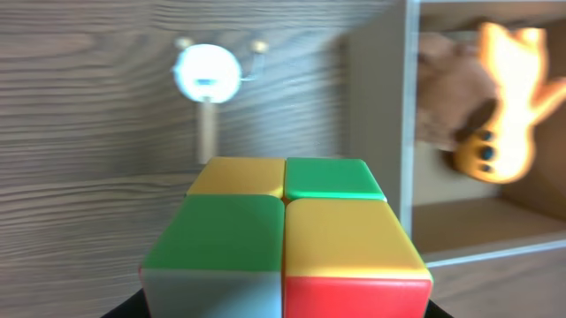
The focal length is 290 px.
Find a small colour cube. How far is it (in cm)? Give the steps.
Pixel: (319, 177)
Edge pixels: (286, 179), (374, 179)
Size in pixels = 374 − 286 = 88 px
Real size ≈ 2.4 cm
Depth = focal length × real size ÷ size in pixels = 290 × 2.4 ÷ 88 = 7.9 cm
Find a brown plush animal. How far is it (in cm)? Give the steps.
Pixel: (455, 83)
Edge pixels: (454, 149), (457, 44)
Size in pixels = √((457 − 454)² + (149 − 44)²) = 105 px
Real size ≈ 7.1 cm
Depth = focal length × real size ÷ size in pixels = 290 × 7.1 ÷ 105 = 19.6 cm
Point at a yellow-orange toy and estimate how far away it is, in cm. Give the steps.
Pixel: (493, 155)
Edge pixels: (498, 183), (529, 29)
Size in pixels = √((529 − 498)² + (183 − 29)²) = 157 px
Real size ≈ 13.3 cm
Depth = focal length × real size ÷ size in pixels = 290 × 13.3 ÷ 157 = 24.6 cm
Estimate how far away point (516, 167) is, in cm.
25.6
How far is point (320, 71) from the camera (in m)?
0.27
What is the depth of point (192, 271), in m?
0.05
